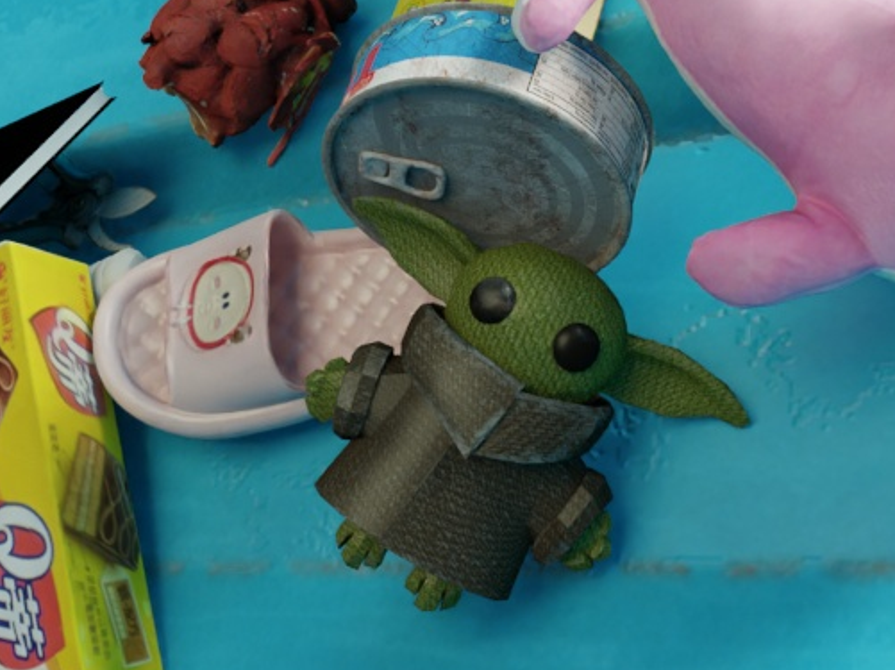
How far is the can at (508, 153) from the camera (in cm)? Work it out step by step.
Endpoints: (323, 136), (653, 136)
Physical size: about 13.6 cm
Apparent size = 653 - 323 = 330 px
Focal length: about 1640 px
Depth = focal length * physical size / apparent size = 1640 * 13.6 / 330 = 67.6 cm
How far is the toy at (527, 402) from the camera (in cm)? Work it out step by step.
Endpoints: (308, 407), (746, 410)
Physical size: about 17.8 cm
Apparent size = sqrt((746 - 308)^2 + (410 - 407)^2) = 438 px
Depth = focal length * physical size / apparent size = 1640 * 17.8 / 438 = 66.6 cm
